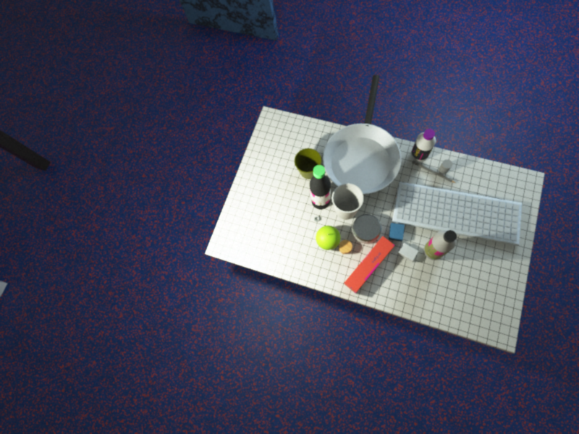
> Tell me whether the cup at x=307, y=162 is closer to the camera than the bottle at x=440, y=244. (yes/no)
no
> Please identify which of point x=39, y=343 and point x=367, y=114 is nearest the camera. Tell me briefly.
The nearer one is point x=367, y=114.
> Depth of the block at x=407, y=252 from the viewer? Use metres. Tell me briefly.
Estimated at 1.13 m.
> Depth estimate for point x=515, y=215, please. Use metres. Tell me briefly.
It's roughly 1.14 m from the lens.
